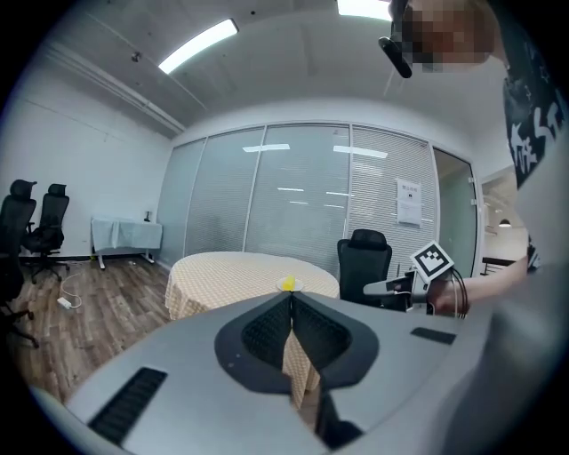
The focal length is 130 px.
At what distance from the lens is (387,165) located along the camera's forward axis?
121.2 centimetres

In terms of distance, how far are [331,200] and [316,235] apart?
394mm

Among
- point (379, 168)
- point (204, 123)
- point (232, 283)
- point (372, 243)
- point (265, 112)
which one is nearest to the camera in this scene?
point (232, 283)

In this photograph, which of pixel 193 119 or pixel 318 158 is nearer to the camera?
pixel 318 158

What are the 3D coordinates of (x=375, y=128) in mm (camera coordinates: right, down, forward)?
(1073, -1197, 1229)

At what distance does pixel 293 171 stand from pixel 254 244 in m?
0.95

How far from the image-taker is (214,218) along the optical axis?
1650 mm

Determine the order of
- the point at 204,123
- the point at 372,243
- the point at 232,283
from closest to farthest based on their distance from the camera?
the point at 232,283, the point at 372,243, the point at 204,123

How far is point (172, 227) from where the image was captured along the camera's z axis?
1.88 m

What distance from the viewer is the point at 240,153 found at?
5.346 ft

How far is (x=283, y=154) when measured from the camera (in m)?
1.49

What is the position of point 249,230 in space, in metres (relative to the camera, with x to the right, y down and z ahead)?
(-0.434, 0.040, 1.523)

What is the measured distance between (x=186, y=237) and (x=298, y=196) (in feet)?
5.78

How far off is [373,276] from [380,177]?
3.372 feet

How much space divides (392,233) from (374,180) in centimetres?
58.2

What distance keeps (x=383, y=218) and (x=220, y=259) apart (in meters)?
1.53

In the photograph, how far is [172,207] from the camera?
1.90 metres

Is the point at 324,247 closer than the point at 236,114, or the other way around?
the point at 324,247

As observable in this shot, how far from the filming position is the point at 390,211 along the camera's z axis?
1.19 m

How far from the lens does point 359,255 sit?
3.615 ft

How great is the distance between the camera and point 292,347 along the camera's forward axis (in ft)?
1.24

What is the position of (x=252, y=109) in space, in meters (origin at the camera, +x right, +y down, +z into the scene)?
(-0.532, -1.803, 1.635)

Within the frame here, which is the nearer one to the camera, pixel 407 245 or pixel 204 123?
pixel 407 245
